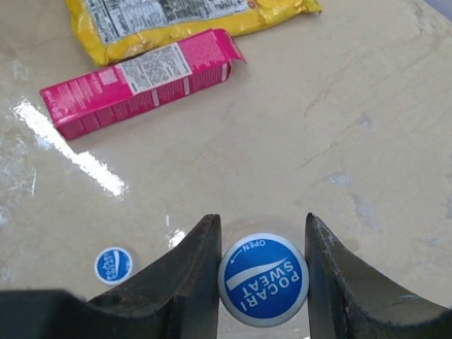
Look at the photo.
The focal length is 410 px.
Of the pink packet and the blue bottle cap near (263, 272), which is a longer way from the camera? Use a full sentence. Of the pink packet and the blue bottle cap near (263, 272), the camera is farther from the pink packet.
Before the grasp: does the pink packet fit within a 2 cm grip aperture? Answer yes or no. No
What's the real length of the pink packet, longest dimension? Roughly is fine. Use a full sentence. The length of the pink packet is about 17 cm.
